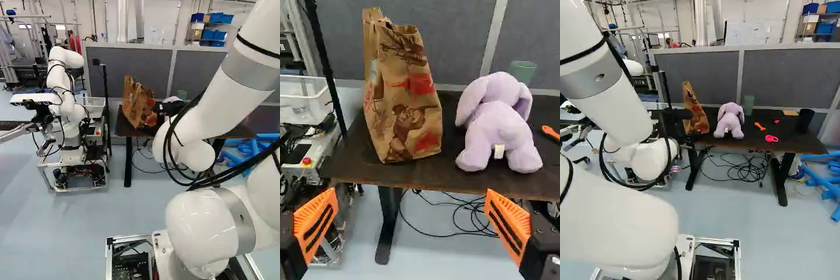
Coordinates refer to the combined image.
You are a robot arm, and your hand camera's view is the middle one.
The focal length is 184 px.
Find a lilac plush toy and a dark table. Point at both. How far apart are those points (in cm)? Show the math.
Lilac plush toy: at (499, 123), depth ≈ 45.4 cm
Dark table: at (467, 181), depth ≈ 49.4 cm
Difference across the image ≈ 16.3 cm
Depth difference = 49.4 - 45.4 = 4.0 cm
Total distance = √(difference across the image² + depth difference²) = √(16.3² + 4.0²) = 16.8 cm
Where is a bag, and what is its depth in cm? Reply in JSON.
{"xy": [402, 105], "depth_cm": 41.7}
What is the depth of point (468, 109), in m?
0.551
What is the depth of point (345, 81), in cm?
97.8
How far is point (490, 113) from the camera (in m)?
0.487
